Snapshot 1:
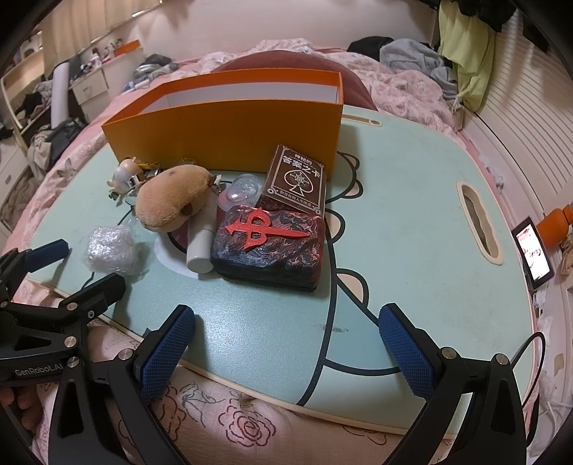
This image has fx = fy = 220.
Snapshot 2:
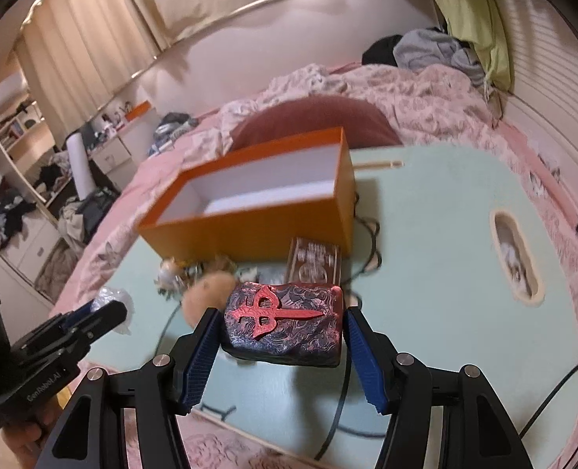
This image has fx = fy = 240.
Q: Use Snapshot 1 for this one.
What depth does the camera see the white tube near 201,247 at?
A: 118mm
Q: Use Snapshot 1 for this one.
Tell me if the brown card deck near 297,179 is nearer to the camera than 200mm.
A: yes
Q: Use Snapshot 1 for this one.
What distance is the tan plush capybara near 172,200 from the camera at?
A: 108mm
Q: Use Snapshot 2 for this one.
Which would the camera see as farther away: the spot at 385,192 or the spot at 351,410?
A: the spot at 385,192
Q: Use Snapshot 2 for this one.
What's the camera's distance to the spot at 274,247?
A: 218mm
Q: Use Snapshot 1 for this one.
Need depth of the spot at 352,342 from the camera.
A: 104mm
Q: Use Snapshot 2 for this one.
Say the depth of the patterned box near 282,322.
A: 102mm
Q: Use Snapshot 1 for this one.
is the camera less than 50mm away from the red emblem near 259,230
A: no
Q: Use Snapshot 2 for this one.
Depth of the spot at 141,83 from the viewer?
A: 1204mm
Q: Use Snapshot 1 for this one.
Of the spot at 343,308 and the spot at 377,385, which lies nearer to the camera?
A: the spot at 377,385
